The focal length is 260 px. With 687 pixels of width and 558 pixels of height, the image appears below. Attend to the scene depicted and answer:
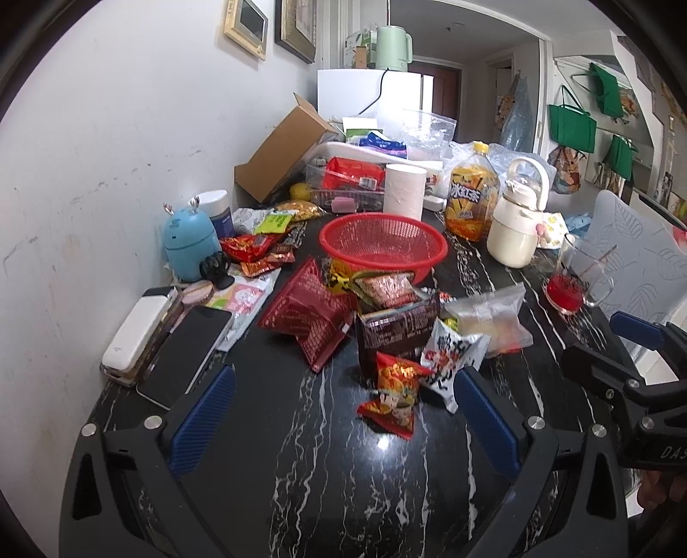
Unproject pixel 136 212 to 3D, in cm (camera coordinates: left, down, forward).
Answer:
(28.4, -10.8, 27.1)

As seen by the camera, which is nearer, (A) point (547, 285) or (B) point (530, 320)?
(B) point (530, 320)

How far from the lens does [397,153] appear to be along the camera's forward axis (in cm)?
66.1

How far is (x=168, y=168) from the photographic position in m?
0.321

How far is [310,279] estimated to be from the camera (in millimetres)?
270

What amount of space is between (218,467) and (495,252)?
0.503 meters

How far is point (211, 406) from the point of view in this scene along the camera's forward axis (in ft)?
0.271

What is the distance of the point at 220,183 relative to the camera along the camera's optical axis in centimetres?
49.0

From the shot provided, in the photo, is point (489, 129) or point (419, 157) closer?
point (419, 157)

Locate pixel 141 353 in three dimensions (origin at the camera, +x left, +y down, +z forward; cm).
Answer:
(22.6, 7.1, 22.7)

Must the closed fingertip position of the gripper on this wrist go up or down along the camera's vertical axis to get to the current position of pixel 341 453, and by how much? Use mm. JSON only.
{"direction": "down", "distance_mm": 98}

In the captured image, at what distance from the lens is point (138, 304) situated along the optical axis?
27.8cm

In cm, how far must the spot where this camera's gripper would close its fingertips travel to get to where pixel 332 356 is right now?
14.2

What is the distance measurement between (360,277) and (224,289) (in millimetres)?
193

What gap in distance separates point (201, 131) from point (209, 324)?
1.217ft

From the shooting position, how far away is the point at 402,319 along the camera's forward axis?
9.38 inches

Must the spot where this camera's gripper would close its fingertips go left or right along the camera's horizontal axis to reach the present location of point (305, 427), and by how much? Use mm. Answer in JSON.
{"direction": "left", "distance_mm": 31}

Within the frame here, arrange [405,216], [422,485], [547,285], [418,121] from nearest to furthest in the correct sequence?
[422,485]
[547,285]
[405,216]
[418,121]

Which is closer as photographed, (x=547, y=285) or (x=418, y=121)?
(x=547, y=285)

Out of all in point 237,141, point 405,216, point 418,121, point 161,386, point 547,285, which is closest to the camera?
point 161,386

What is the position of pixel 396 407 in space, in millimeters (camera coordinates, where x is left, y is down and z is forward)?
(-43, 93, 192)

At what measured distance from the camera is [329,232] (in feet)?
1.257

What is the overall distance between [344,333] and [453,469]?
0.568 feet

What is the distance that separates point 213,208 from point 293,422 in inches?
13.77

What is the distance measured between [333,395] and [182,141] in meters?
0.451

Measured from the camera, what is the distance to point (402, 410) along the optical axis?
0.631 feet

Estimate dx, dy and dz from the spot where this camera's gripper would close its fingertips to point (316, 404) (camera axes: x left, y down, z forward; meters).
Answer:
(0.023, 0.069, 0.093)
